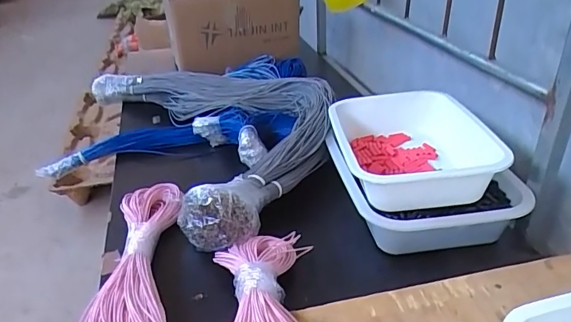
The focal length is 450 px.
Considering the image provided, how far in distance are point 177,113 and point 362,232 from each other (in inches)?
21.60

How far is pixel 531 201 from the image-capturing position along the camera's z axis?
60.2 cm

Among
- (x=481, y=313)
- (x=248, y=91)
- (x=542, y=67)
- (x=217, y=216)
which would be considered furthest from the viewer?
(x=248, y=91)

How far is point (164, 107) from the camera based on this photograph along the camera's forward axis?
105.5 centimetres

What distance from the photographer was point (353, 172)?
0.58m

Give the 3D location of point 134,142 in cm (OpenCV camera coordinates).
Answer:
(-30.6, -3.8, 90.2)

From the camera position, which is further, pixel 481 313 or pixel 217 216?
pixel 217 216

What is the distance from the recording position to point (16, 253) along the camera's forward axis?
1.61 metres

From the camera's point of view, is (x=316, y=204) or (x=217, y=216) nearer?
(x=217, y=216)

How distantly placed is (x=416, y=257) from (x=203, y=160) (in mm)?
457

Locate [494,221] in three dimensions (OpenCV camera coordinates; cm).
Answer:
(27.3, 7.9, 58.5)

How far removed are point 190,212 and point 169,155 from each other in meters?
0.29

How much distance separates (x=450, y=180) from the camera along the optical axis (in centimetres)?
56.8

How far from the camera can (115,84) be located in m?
1.07

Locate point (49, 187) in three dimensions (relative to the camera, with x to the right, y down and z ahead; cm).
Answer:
(-92.3, 10.5, 174.2)

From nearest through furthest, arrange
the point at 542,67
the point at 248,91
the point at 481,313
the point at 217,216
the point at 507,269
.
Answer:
the point at 481,313
the point at 507,269
the point at 217,216
the point at 542,67
the point at 248,91

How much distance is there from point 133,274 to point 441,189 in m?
0.41

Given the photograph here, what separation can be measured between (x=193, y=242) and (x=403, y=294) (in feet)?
0.99

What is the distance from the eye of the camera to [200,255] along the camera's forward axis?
65.4cm

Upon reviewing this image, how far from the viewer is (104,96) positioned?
1088mm

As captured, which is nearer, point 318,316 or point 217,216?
point 318,316

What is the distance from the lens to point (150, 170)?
0.89 meters

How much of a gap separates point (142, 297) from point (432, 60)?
2.330ft
